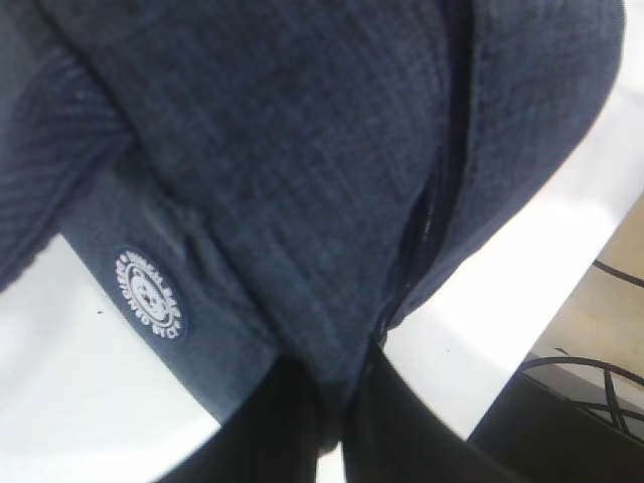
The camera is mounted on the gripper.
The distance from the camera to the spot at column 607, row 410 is 55 cm.
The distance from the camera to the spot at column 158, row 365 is 25 cm.
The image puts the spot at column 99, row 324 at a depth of 25 cm.
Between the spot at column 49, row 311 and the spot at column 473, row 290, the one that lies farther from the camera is the spot at column 473, row 290.
